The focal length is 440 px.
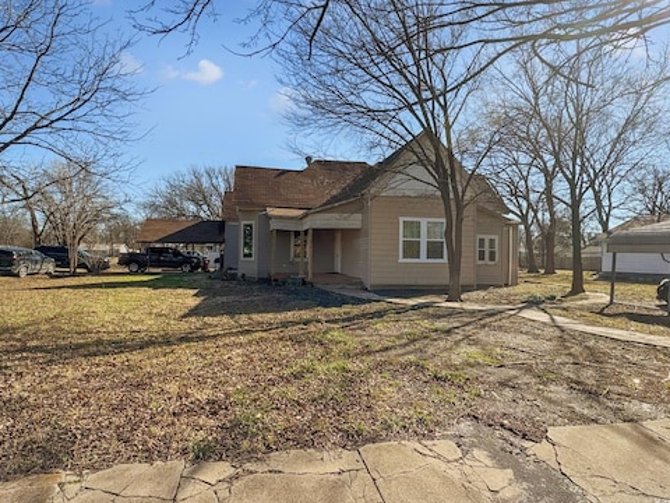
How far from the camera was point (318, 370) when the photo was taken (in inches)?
210

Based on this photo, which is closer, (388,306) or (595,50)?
(595,50)

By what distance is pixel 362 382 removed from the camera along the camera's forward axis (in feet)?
16.2

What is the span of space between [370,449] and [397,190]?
1247cm

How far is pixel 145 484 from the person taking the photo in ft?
8.95

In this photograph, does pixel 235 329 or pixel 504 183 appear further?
pixel 504 183

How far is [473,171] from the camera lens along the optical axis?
1256 centimetres

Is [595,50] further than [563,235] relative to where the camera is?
No

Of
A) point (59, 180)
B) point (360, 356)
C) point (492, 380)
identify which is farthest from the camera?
point (59, 180)

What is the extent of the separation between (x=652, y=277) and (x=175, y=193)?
146ft

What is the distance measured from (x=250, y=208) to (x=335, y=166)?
602 cm

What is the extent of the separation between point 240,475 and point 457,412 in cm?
212

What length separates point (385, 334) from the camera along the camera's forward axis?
25.7 ft

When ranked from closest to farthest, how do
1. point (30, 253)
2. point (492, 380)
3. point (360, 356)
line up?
1. point (492, 380)
2. point (360, 356)
3. point (30, 253)

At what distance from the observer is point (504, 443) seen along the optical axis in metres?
3.47

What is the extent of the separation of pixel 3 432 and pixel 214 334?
13.7 feet

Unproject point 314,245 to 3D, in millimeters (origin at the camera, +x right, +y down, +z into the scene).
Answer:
(-912, -283, 19464)

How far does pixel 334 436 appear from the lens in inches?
138

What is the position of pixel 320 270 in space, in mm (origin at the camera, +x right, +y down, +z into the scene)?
(-663, 833, 19463)

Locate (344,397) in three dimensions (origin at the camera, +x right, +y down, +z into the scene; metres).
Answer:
(0.09, 1.46, 4.40)

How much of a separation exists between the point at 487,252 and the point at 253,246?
10.3m

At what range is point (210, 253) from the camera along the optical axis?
44515 mm

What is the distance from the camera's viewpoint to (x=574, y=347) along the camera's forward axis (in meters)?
7.17
